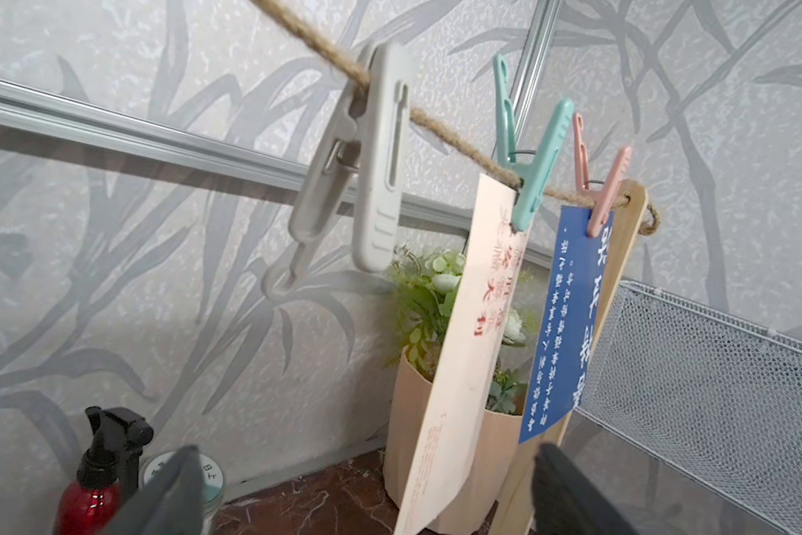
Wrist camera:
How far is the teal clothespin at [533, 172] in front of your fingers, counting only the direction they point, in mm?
About 130 mm
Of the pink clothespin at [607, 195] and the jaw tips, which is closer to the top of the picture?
The pink clothespin at [607, 195]
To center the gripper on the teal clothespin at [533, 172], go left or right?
Right
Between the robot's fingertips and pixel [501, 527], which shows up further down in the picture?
Pixel [501, 527]
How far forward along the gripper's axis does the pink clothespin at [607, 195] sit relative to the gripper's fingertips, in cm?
About 20.9 cm
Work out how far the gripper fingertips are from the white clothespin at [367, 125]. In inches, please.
About 2.9 in
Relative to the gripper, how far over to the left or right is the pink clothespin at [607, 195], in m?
Right 0.156 m
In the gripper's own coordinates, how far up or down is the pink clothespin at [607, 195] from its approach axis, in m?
Down 0.044 m
